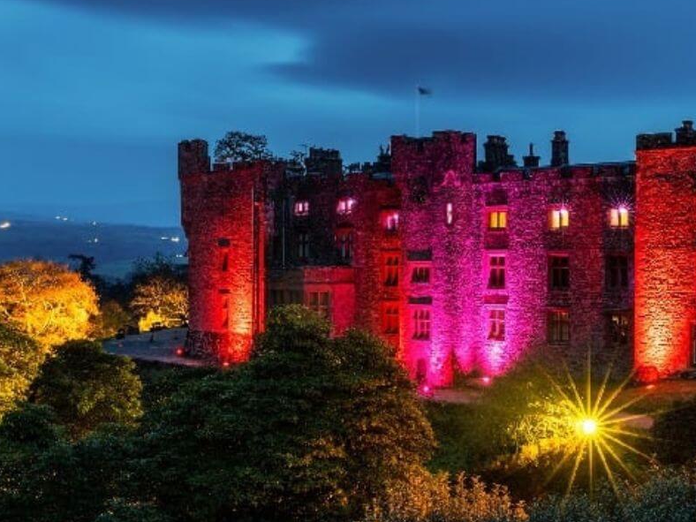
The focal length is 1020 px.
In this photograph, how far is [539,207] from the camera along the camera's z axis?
42.6m

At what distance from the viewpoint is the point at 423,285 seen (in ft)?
151

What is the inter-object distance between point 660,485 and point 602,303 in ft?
74.1

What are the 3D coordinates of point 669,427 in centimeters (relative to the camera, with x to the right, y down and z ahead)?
(953, 493, 3003)

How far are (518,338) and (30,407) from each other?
23.0 metres

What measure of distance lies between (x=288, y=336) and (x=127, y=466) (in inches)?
203

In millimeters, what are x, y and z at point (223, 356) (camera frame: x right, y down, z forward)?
(-6217, 4787, 51841)

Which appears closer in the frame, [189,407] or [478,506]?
[478,506]

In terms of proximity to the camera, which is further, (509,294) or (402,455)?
(509,294)

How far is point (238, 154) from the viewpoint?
66082 millimetres

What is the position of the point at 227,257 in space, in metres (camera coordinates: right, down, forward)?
(-6.08, -0.18, 52.18)

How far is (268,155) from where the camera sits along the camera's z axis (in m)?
66.6

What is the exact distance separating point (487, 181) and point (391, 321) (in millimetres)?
8200

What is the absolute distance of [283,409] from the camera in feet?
83.0

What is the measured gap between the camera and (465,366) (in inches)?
1757

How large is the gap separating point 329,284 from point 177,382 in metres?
13.6

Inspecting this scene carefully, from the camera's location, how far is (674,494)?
1839cm

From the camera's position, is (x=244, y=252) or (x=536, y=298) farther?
(x=244, y=252)

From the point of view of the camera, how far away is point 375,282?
157 ft

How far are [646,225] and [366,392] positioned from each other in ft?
53.8

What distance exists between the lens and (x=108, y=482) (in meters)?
24.8

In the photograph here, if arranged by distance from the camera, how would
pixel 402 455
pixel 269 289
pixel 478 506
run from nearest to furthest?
pixel 478 506 → pixel 402 455 → pixel 269 289

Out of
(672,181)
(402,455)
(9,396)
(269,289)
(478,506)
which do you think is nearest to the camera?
(478,506)
